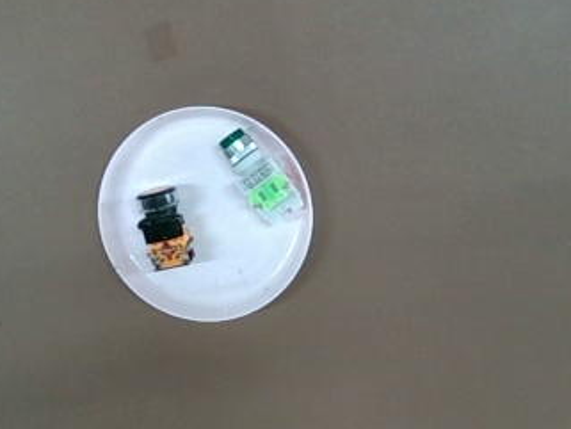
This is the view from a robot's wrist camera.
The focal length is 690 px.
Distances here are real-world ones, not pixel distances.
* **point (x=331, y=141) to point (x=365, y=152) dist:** 29 mm.
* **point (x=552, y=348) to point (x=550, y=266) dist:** 71 mm.
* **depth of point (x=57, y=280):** 611 mm.
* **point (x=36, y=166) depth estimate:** 597 mm.
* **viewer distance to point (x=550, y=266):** 580 mm.
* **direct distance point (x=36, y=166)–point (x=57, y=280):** 104 mm.
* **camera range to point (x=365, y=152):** 576 mm.
